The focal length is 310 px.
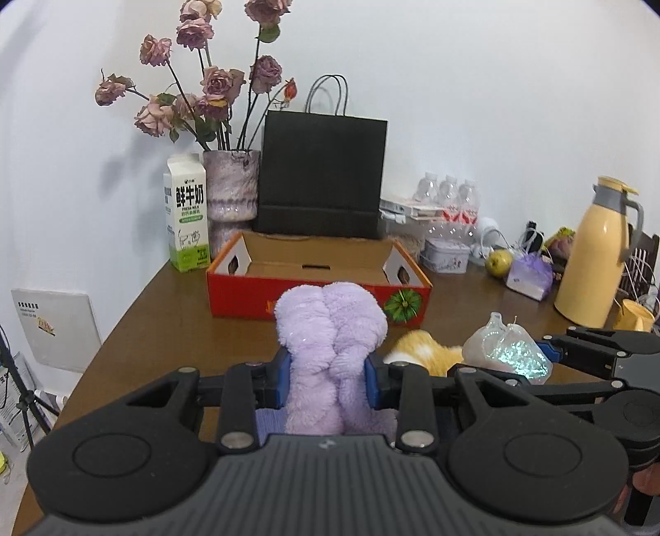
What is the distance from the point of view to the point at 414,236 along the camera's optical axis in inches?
26.45

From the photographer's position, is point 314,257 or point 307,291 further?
point 314,257

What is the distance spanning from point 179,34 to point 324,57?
14.61 inches

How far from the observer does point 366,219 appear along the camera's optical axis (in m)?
0.633

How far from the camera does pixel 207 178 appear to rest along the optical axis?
1.828 ft

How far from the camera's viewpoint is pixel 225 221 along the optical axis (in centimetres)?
58.8

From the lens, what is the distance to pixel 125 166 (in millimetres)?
612

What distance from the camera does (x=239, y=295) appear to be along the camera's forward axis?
1.364 feet

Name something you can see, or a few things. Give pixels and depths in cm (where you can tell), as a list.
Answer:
- fluffy lilac cloth (330, 338): 13.7 cm
- brown wooden table (157, 330): 38.1 cm
- red cardboard box (249, 297): 41.7 cm
- milk carton (186, 223): 54.1 cm
- yellow thermos jug (598, 264)
- yellow cup (637, 316)

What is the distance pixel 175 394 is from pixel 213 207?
0.557 meters

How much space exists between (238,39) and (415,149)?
20.22 inches

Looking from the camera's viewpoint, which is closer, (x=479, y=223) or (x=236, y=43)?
(x=236, y=43)

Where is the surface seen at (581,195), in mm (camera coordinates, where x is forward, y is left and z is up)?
(799, -910, 288)

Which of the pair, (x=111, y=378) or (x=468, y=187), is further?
(x=468, y=187)

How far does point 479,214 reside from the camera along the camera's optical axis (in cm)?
78.5

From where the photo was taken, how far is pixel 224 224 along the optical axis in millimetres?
601

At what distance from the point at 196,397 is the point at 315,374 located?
0.174ft

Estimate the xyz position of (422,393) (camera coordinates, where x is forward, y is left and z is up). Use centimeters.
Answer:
(8.1, -2.7, -3.4)
